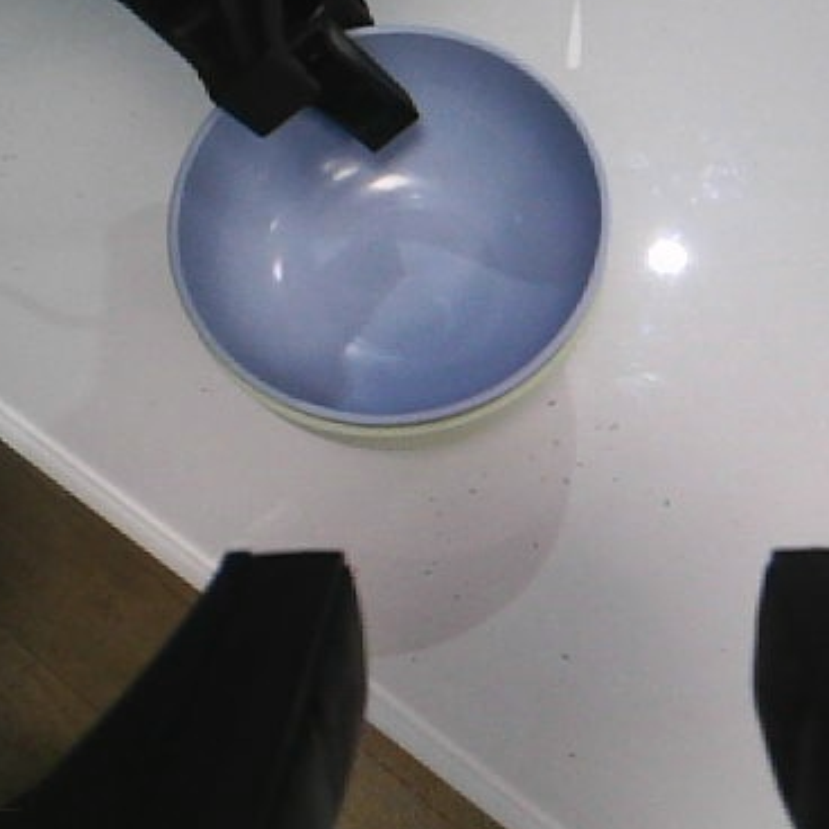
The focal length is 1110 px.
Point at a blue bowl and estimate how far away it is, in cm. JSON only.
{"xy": [388, 291], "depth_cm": 38.8}
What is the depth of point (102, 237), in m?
0.423
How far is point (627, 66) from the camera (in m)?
0.465
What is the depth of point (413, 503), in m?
0.373
